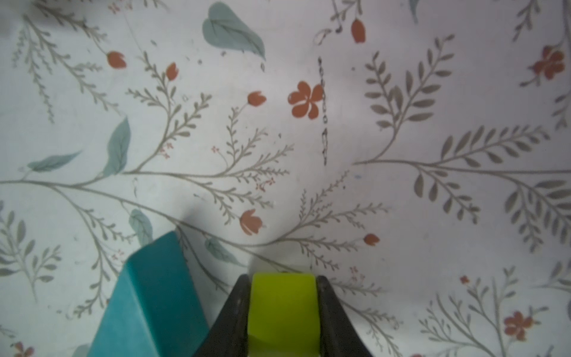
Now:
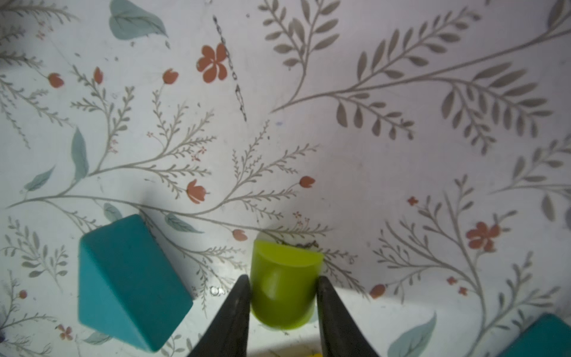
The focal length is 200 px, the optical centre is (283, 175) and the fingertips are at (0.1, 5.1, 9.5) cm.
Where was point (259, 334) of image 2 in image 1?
out of view
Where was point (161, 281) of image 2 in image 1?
[189, 316]
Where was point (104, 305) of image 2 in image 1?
[131, 341]
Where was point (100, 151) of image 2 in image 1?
[148, 150]
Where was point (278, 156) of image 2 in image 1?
[349, 208]
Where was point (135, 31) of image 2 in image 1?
[230, 42]
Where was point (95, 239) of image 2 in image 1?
[139, 259]
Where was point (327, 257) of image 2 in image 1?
[373, 318]
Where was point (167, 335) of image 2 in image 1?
out of view
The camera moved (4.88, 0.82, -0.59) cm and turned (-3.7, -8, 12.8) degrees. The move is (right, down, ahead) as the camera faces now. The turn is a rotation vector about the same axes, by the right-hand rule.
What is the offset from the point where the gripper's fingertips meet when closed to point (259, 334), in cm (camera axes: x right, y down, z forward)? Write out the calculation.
In image 1: out of view, so can't triangulate
Depth by eye ≈ 11.3 cm
Right of the camera ≈ -1.4 cm
Down from the camera ≈ 8.4 cm
From the fingertips = (right, down, depth) - fingertips = (-1.4, 8.4, 11.3) - (0.1, 5.1, 9.5) = (-1.5, 3.3, 1.8) cm
If I closed now, would that point be between the fingertips? no
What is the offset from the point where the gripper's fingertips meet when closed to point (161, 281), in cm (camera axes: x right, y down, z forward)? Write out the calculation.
In image 1: (189, 316)
Lens distortion: small
Corrected for the turn = (189, 316) rotated by (3.7, 8, -12.8) degrees = (253, 305)
Disparity in x = 253 - 161 = 92 px
Pixels from centre = 253 - 283 = -30 px
Depth = (focal length × move right - pixels from centre × move ahead) / disparity = (200 × 4.88 - (-30) × (-0.59)) / 92 = (976 - 17.7) / 92 = 958.3 / 92 = 10.4 cm
Right of the camera ≈ -6.4 cm
Down from the camera ≈ 5.2 cm
From the fingertips = (right, down, depth) - fingertips = (-6.4, 5.2, 10.4) - (0.1, 5.1, 9.5) = (-6.5, 0.1, 0.9) cm
If I closed now, would that point be between the fingertips? no
